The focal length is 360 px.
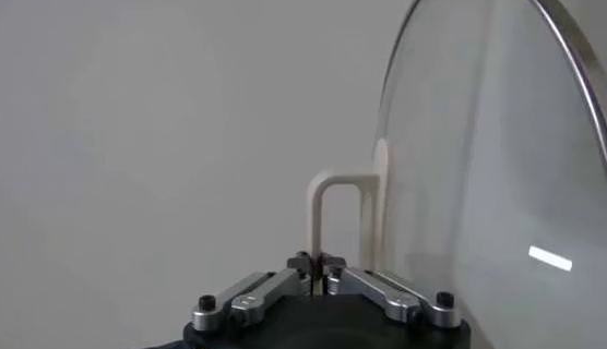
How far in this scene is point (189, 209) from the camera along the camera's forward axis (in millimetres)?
616

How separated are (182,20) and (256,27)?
0.384 ft

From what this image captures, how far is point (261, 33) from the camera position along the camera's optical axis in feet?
1.809

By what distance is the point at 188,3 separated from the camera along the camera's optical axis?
0.551m

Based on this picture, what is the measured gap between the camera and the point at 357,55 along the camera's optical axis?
0.547 meters

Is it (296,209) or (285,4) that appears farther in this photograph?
(296,209)

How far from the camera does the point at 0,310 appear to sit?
2.215 ft

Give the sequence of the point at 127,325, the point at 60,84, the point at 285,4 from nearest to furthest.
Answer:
the point at 285,4
the point at 60,84
the point at 127,325

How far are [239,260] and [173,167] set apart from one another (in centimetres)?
19.7

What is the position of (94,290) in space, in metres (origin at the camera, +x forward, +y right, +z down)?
(0.656, -0.392, 0.218)

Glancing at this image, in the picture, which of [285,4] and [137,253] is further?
[137,253]

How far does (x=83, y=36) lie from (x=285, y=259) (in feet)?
1.632

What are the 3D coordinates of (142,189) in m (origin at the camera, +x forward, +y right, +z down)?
(0.614, -0.280, 0.026)

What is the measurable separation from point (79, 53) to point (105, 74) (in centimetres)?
5.5

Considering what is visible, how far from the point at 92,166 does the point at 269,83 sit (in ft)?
1.120

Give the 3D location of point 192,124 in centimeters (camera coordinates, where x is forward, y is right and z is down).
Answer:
(58.7, -18.3, -8.1)

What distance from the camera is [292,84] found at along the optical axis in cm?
56.3

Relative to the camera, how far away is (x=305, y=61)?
55.5 centimetres

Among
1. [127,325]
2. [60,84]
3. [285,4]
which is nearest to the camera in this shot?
[285,4]

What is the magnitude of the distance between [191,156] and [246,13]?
0.798 ft

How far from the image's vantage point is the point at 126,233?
2.073ft

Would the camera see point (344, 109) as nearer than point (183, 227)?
Yes

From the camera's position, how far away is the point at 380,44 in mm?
542
